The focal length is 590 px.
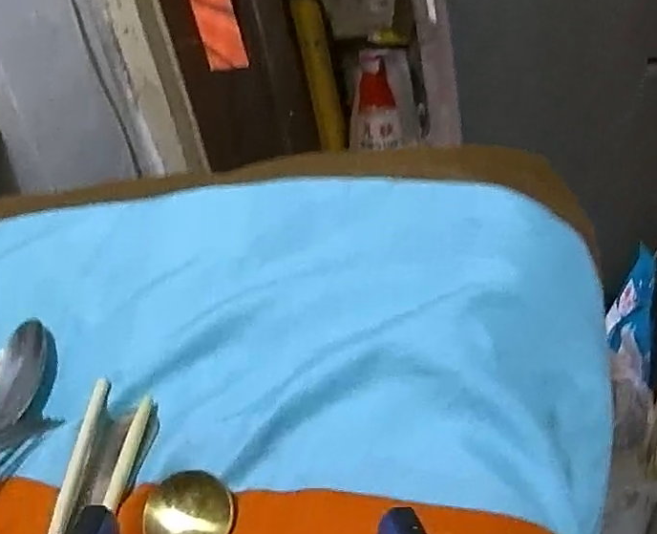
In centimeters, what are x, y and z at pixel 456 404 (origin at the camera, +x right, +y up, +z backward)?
(4.0, -4.0, -17.2)

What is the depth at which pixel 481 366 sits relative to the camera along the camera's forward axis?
0.18m

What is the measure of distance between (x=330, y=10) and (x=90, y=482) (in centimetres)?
180.1

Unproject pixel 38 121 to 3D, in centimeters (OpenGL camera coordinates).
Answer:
(-37.3, 20.6, -69.7)

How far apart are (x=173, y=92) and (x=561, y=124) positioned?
667 mm

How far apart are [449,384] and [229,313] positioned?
85 millimetres

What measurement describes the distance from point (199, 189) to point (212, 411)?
124 millimetres

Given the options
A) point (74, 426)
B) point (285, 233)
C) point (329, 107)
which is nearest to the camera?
point (74, 426)

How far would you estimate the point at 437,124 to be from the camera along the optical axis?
1.32 m

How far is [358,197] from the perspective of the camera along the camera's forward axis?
0.825ft

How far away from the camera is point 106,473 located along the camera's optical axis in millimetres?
168

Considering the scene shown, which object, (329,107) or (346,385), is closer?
(346,385)

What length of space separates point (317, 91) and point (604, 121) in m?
0.86

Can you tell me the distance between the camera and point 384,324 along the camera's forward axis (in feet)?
0.65

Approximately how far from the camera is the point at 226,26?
1373 millimetres

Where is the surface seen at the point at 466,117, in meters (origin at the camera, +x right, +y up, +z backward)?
(0.245, 0.267, -0.995)

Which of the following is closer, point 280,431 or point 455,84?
point 280,431

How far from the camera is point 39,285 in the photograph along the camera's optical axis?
0.820 feet

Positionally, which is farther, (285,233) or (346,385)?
(285,233)

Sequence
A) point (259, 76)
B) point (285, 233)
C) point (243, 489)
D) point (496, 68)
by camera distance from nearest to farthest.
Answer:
point (243, 489), point (285, 233), point (496, 68), point (259, 76)

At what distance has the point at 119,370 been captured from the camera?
0.674 ft

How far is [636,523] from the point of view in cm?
83.3

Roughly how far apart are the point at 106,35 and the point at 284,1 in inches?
34.91
